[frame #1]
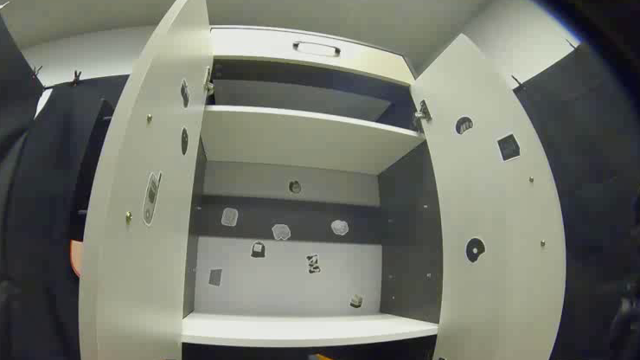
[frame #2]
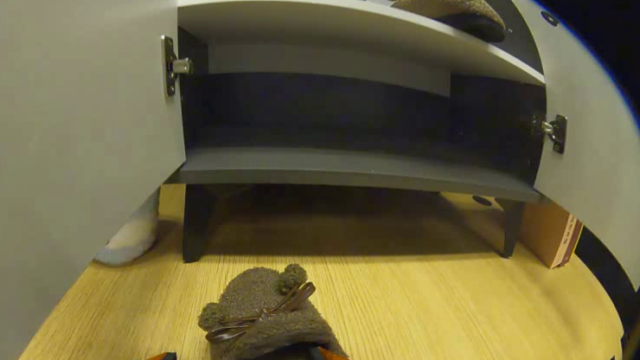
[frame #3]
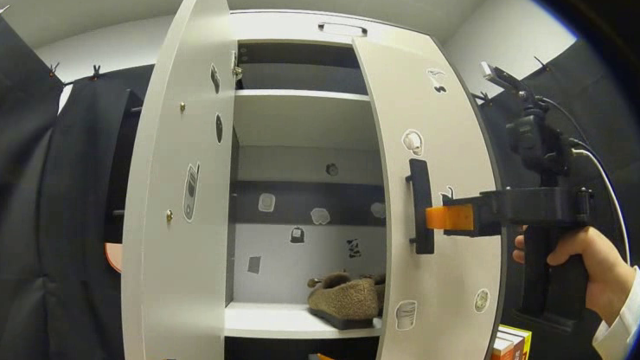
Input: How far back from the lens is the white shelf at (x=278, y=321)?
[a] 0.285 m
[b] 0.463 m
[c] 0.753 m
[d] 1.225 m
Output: b
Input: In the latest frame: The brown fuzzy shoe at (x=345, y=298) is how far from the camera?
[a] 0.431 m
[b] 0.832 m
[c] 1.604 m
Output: a
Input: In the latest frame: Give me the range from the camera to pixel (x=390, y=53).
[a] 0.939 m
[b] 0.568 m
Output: b
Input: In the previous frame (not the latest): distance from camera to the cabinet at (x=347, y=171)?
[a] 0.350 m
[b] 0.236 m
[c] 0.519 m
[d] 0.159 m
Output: a
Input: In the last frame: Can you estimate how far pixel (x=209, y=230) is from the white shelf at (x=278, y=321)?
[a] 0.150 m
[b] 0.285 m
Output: b
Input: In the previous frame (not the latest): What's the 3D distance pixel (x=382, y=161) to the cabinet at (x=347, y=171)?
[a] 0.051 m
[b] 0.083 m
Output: b
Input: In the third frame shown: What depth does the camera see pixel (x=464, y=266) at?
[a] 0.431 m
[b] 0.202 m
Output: a
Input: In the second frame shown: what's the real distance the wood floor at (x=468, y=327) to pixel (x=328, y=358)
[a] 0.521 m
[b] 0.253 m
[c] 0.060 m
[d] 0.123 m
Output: b
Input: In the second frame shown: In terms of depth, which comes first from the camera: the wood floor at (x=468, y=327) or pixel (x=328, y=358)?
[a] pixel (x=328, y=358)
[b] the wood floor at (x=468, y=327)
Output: a
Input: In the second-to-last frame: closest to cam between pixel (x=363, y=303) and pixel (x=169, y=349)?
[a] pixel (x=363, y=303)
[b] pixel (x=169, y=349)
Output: b
